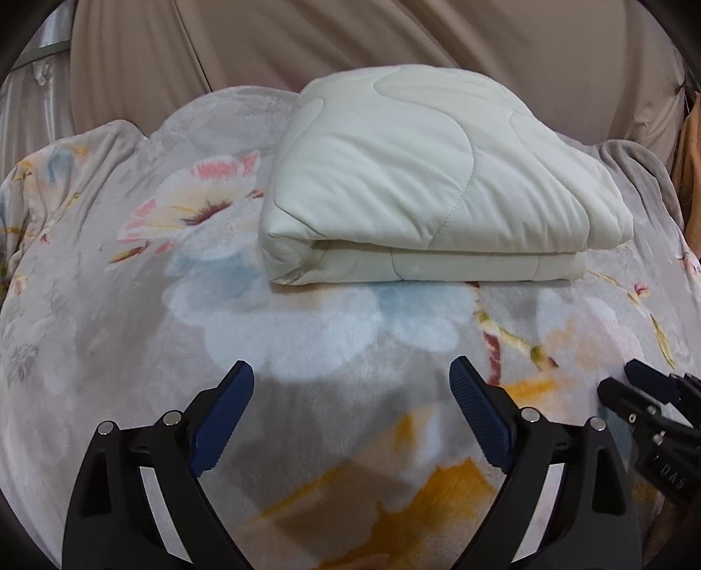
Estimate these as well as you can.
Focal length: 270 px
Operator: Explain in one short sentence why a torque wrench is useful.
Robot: It lets you tighten a bolt to a set torque so that it's neither too loose nor too tight.
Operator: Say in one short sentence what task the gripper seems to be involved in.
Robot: The gripper seems to be handling or folding a padded cream-coloured fabric item.
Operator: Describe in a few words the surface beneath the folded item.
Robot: a soft, rumpled grey blanket
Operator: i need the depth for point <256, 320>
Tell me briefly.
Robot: It's 0.157 metres away.
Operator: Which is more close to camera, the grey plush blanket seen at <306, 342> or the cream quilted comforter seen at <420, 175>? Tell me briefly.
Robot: Should be the cream quilted comforter.
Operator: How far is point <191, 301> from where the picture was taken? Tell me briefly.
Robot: Roughly 0.166 metres.
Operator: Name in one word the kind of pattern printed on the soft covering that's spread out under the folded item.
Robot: floral
